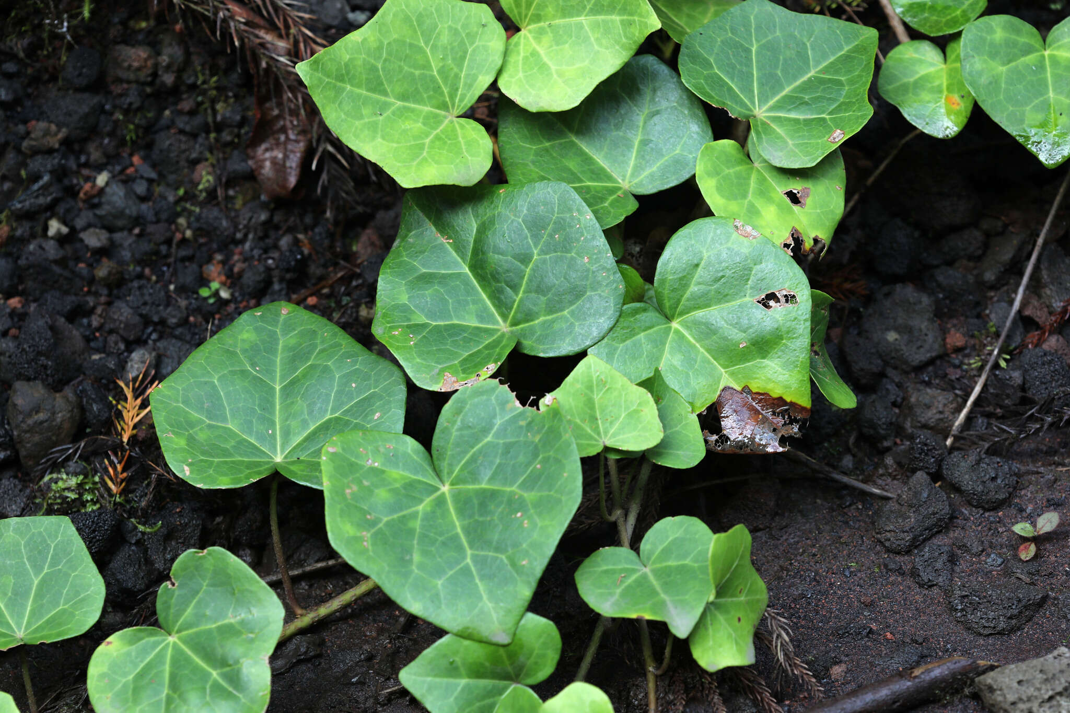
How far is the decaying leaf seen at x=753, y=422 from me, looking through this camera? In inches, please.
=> 9.1
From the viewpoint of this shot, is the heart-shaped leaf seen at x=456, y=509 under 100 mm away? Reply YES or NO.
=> NO.
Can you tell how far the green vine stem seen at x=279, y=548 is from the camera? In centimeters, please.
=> 22.9
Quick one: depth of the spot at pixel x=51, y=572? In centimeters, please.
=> 21.2
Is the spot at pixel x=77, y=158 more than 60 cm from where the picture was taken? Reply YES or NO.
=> NO.
